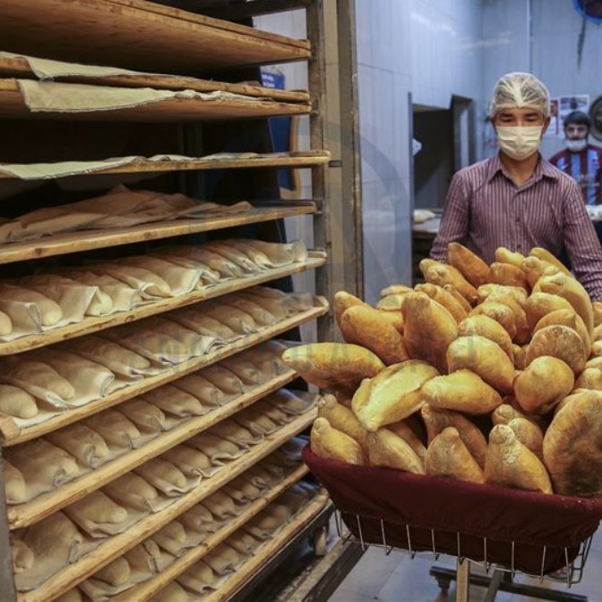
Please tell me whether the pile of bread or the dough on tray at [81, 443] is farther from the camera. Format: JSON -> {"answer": "dough on tray"}
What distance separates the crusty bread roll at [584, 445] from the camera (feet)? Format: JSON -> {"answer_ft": 7}
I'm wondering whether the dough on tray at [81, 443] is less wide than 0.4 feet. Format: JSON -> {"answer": true}
